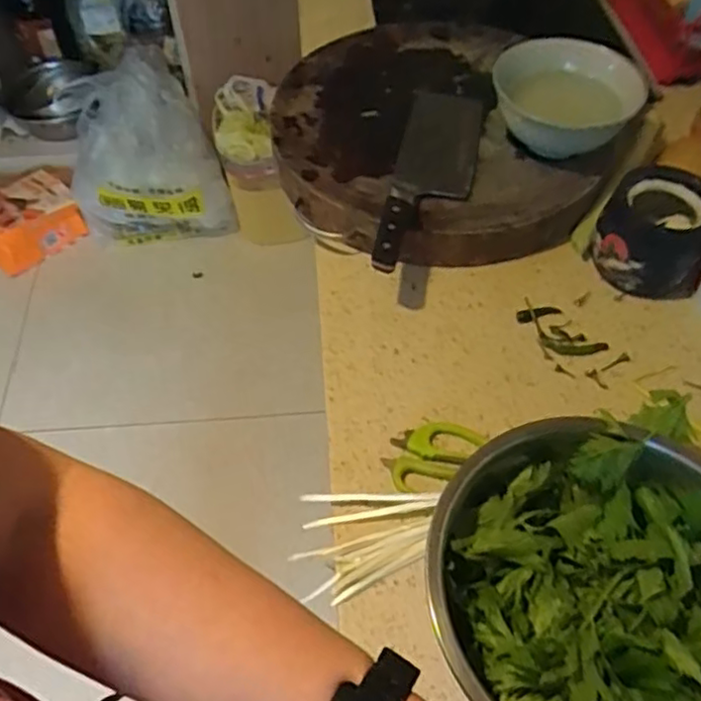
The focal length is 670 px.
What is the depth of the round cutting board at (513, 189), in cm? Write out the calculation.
Edge pixels: (270, 129), (640, 129)
Physical size ≈ 43.4 cm
Size in the image = 640 − 270 = 370 px
Depth = focal length × physical size / size in the image = 670 × 43.4 / 370 = 78.6 cm
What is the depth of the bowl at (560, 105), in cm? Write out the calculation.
Edge pixels: (496, 97), (648, 97)
Physical size ≈ 16.4 cm
Size in the image = 648 − 496 = 152 px
Depth = focal length × physical size / size in the image = 670 × 16.4 / 152 = 72.3 cm
